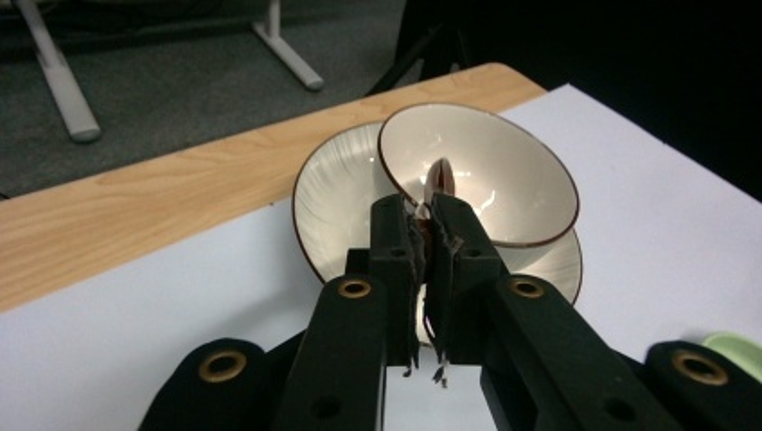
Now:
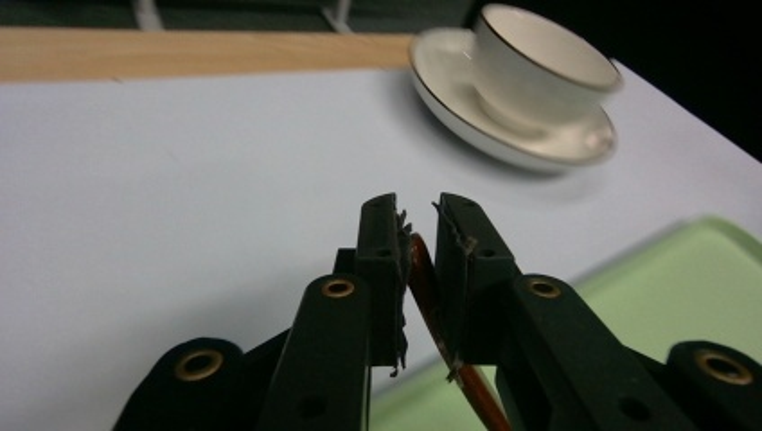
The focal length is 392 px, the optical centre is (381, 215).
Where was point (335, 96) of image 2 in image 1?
[200, 281]
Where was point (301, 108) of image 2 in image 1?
[145, 328]
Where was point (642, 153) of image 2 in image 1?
[617, 227]
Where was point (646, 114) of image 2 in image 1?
[612, 156]
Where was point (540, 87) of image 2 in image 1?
hidden
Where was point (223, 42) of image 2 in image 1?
[51, 206]
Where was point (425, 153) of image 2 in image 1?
hidden
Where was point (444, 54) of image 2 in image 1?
[350, 162]
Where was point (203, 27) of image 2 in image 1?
[125, 71]
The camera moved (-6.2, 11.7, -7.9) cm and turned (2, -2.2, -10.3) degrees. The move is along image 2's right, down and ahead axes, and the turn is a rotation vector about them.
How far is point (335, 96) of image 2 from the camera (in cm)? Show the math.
In image 1: (200, 281)
Lens distortion: small
Corrected for the turn = (200, 281) rotated by (-2, 2.2, 10.3) degrees = (207, 262)
Shift in y = 262 - 96 = 166 px
Pixels from centre = 262 - 215 = 47 px
Depth = (focal length * move down - pixels from centre * move ahead) / shift = (392 * 11.7 - 47 * (-7.9)) / 166 = (4586.4 - (-371.3)) / 166 = 4957.7 / 166 = 29.9 cm
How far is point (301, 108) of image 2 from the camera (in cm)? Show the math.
In image 1: (145, 328)
Lens distortion: small
Corrected for the turn = (145, 328) rotated by (-2, 2.2, 10.3) degrees = (146, 298)
Shift in y = 298 - 108 = 190 px
Pixels from centre = 298 - 215 = 83 px
Depth = (focal length * move down - pixels from centre * move ahead) / shift = (392 * 11.7 - 83 * (-7.9)) / 190 = (4586.4 - (-655.7)) / 190 = 5242.1 / 190 = 27.6 cm
